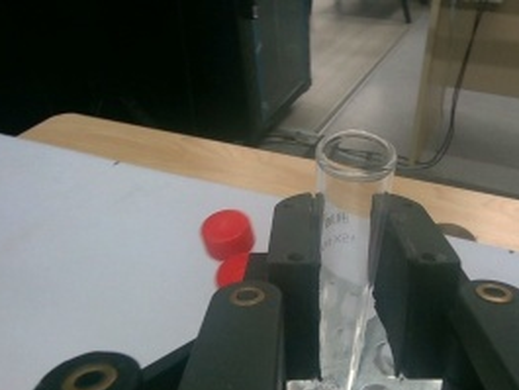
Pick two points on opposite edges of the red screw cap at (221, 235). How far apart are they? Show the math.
Physical size ≈ 1.9 cm
Endpoints: (203, 241), (250, 226)
Apparent size = √((250 − 203)² + (241 − 226)²) = 49 px
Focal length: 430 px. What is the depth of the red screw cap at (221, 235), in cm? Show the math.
Distance from the camera = focal length × physical size / apparent size = 430 × 1.9 / 49 = 16.7 cm
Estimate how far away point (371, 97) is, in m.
2.148
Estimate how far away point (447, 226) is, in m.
0.398
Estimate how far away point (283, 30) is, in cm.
166.2
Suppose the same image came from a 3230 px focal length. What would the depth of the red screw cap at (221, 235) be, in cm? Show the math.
Distance from the camera = focal length × physical size / apparent size = 3230 × 1.9 / 49 = 125.2 cm
